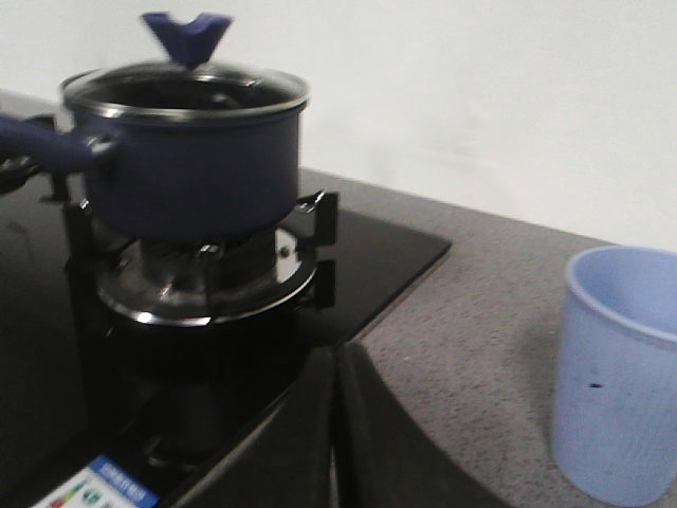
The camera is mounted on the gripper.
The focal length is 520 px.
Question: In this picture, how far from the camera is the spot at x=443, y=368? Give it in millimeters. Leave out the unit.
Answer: 344

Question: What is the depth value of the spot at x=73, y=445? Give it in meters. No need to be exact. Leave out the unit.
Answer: 0.27

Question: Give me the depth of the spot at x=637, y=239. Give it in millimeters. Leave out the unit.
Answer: 511

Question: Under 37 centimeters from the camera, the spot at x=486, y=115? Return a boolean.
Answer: False

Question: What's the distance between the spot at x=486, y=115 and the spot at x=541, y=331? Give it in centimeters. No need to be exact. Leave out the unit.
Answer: 26

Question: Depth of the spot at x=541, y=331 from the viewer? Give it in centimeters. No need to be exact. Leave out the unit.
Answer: 39

